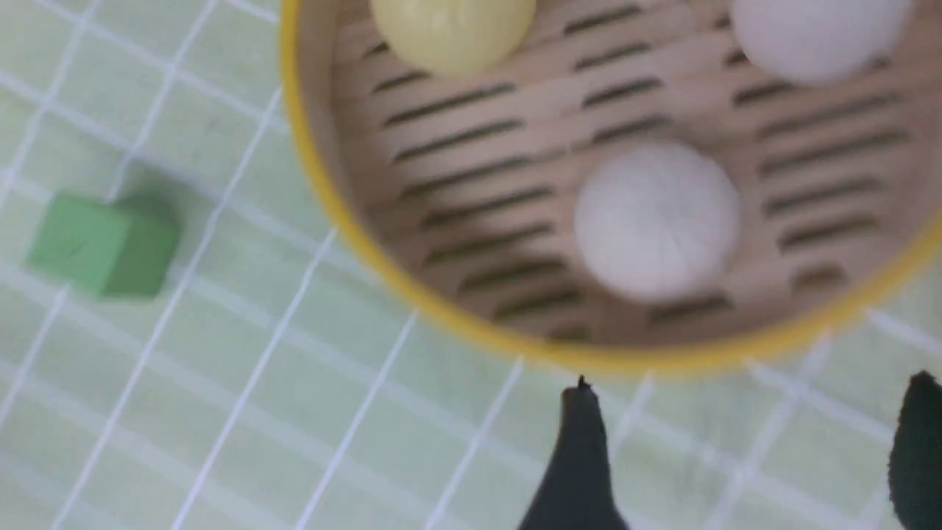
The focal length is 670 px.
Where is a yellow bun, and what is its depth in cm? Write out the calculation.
Location: (452, 37)
Opposite edges: (385, 37), (524, 37)
Apparent size = 524 − 385 = 139 px
Physical size ≈ 4.3 cm
Depth = focal length × physical size ÷ apparent size = 670 × 4.3 ÷ 139 = 20.7 cm
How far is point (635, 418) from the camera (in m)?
0.26
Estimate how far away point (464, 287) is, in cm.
23.7
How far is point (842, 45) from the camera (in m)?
0.20
